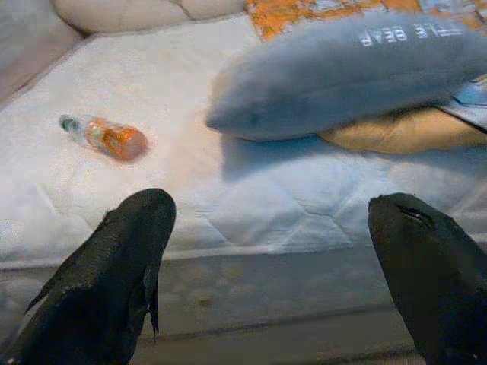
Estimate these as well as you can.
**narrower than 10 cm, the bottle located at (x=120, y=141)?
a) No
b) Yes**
b

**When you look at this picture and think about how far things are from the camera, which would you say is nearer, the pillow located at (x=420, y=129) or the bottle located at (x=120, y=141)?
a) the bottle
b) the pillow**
b

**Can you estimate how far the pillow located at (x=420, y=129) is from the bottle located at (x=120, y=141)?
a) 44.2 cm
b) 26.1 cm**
a

